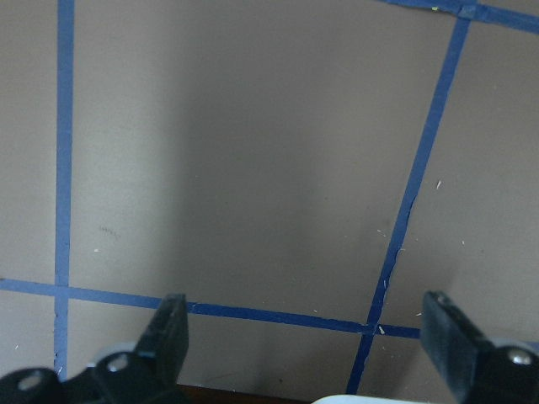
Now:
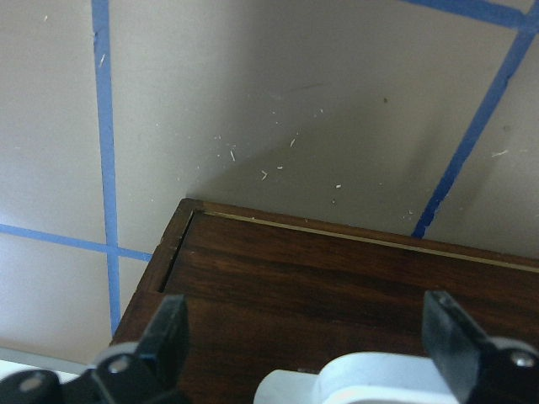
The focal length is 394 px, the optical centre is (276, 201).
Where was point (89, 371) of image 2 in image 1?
on the gripper
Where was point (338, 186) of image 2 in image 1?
out of view
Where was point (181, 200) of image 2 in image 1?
out of view
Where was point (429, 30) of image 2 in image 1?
[302, 337]
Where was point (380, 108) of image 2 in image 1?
[278, 386]
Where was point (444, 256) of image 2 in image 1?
out of view
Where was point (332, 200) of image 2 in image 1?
out of view
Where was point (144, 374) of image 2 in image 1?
on the gripper
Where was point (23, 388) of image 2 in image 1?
on the gripper
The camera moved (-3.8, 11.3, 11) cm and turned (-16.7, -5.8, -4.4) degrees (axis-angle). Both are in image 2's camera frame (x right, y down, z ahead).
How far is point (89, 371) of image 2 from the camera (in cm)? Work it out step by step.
Same point in image 1: it moves with the camera, so can't triangulate
Depth by eye ≈ 9.5 cm
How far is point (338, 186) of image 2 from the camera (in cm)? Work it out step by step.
Same point in image 1: out of view, so can't triangulate
Depth by eye ≈ 28.3 cm
